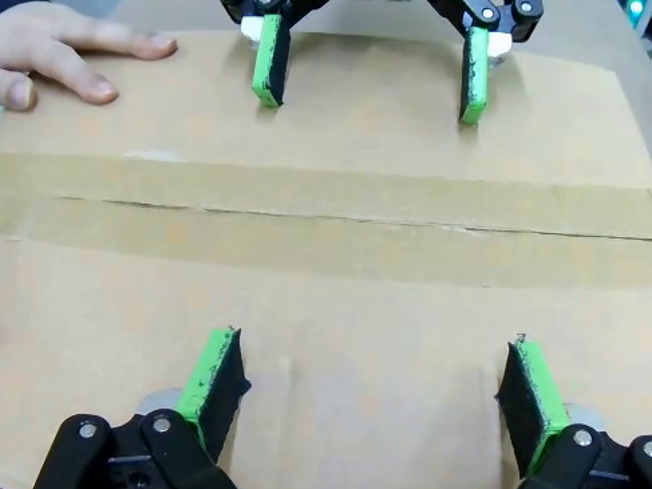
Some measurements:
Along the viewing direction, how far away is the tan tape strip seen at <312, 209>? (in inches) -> 7 in.
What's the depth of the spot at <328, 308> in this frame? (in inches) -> 7 in.
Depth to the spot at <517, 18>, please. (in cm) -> 19 cm.
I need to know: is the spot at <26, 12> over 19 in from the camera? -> No.
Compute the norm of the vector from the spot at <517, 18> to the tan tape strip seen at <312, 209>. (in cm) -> 13 cm.
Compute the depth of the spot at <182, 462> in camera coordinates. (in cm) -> 9 cm.
